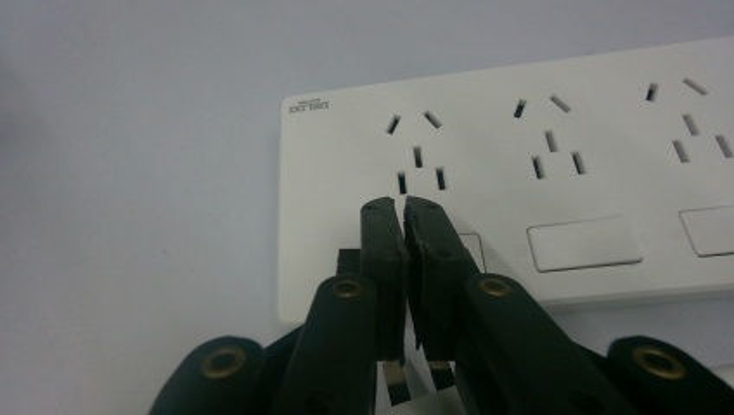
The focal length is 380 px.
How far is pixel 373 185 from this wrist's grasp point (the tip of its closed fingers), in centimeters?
2.1

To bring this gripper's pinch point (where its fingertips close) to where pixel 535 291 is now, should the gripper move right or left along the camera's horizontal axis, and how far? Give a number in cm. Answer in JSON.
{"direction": "right", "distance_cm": 4.0}

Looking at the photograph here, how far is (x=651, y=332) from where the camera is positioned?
0.121 meters

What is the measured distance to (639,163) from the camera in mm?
118

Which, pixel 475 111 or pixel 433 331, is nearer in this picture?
pixel 433 331

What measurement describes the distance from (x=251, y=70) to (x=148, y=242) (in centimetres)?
9.4

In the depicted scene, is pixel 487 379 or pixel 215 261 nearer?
pixel 487 379

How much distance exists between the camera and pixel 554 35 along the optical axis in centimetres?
17.2

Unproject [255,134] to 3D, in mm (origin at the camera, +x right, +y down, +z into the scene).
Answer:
(-50, -33, 170)

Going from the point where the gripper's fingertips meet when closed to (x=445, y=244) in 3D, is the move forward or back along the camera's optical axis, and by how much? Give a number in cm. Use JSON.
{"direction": "back", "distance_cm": 3.5}

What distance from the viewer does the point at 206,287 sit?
145mm

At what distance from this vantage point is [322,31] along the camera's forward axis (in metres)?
0.190

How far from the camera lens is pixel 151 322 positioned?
143mm

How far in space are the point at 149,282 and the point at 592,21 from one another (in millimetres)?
225

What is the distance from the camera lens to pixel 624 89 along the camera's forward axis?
0.423 feet

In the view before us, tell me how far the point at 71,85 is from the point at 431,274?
223 millimetres

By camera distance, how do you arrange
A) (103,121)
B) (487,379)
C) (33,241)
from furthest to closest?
(103,121)
(33,241)
(487,379)

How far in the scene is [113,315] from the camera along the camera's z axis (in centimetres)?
14.5

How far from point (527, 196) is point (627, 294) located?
0.038 metres

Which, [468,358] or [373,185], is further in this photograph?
[373,185]

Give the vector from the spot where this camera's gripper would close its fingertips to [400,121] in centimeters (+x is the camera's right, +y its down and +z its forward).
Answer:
(0.3, -3.7, 2.2)

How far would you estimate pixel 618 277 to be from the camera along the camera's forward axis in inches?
4.16

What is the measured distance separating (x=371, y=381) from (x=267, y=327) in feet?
0.308

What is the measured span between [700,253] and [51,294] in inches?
9.01

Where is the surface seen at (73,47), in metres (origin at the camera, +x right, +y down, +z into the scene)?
(-0.163, -0.089, 0.208)

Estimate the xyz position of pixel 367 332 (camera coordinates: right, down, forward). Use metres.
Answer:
(0.000, 0.020, 0.060)

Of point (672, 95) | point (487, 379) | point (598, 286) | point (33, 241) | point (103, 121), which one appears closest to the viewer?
point (487, 379)
